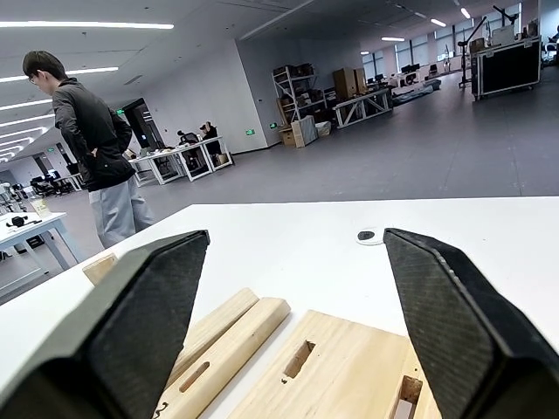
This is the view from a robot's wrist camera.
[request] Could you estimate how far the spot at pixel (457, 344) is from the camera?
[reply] In this image, the depth of the spot at pixel (457, 344) is roughly 6 centimetres.
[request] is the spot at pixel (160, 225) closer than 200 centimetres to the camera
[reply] yes
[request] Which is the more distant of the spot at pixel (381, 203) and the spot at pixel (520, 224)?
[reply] Between the spot at pixel (381, 203) and the spot at pixel (520, 224), the object deeper in the scene is the spot at pixel (381, 203).
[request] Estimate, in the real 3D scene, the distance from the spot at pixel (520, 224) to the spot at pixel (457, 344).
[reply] The segment joining the spot at pixel (520, 224) and the spot at pixel (457, 344) has a length of 37 centimetres.
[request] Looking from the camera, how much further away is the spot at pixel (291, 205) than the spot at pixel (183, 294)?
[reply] From the camera, the spot at pixel (291, 205) is more distant than the spot at pixel (183, 294) by 55 centimetres.
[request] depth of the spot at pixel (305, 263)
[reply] Measured from the camera, the spot at pixel (305, 263) is 40 centimetres away.
